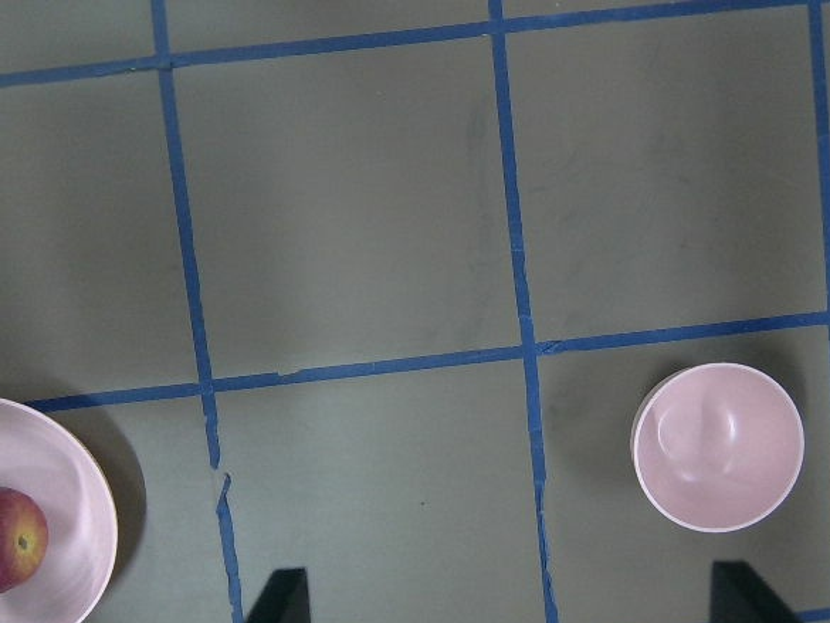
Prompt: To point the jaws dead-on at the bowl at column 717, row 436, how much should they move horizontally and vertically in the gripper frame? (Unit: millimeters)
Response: 186 mm right; 50 mm down

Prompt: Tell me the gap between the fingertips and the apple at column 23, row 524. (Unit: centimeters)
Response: approx. 44 cm

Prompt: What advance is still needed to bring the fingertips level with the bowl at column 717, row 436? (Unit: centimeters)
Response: approx. 35 cm

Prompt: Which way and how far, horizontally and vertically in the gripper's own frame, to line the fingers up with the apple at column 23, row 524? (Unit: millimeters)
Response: 317 mm left; 100 mm down

